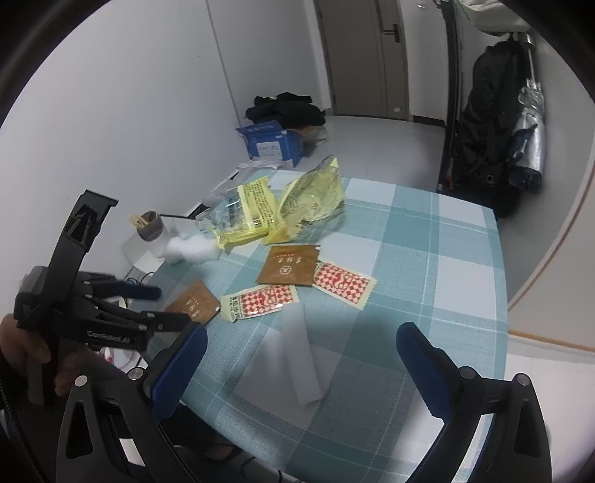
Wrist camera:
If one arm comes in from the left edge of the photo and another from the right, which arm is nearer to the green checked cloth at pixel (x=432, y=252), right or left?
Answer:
right
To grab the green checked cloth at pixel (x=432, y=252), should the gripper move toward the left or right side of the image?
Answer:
right
